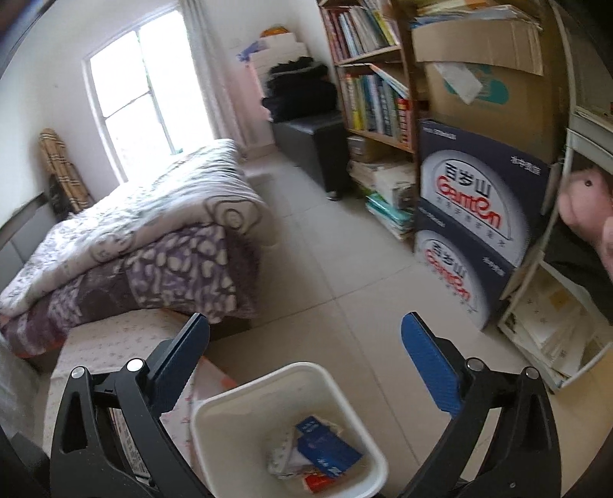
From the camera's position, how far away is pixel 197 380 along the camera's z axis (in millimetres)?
336

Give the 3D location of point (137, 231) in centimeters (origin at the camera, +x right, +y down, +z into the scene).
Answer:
(-44.5, -5.0, 50.7)

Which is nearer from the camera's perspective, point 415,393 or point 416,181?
point 415,393

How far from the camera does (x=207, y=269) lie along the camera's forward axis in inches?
19.23

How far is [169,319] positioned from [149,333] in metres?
0.077

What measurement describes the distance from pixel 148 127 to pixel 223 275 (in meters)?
2.423

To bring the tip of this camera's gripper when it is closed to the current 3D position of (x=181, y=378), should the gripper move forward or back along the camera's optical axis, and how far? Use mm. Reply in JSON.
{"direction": "back", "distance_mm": 57}

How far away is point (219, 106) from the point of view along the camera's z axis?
183.6 centimetres

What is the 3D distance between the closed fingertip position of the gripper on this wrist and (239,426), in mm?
383

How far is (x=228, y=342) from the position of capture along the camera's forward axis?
67.0cm

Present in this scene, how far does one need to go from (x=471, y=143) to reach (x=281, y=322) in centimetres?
69.6

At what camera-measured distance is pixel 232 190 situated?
0.616 m

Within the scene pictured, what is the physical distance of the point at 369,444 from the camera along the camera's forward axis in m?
0.201

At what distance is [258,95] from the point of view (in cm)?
194.5

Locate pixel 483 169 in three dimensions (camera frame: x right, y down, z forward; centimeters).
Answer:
(36.4, -16.6, 36.4)

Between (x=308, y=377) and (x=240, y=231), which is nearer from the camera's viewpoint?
(x=308, y=377)

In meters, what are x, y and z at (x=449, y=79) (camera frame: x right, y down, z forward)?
(0.306, -0.366, 0.335)

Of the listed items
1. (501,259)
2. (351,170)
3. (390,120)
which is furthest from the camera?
(351,170)

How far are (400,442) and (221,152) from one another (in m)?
1.338

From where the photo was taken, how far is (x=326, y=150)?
100.6 centimetres

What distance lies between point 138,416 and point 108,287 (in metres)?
0.646

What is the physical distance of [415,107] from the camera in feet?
1.621

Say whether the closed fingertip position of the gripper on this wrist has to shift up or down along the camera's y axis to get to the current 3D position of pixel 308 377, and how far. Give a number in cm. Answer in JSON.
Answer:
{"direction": "down", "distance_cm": 15.2}

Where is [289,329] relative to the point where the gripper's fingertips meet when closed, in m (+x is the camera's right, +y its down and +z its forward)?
(-0.052, 0.196, 0.543)

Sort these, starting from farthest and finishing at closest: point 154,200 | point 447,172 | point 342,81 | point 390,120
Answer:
point 342,81 → point 390,120 → point 154,200 → point 447,172

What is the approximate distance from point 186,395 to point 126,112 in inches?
109.83

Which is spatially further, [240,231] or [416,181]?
[416,181]
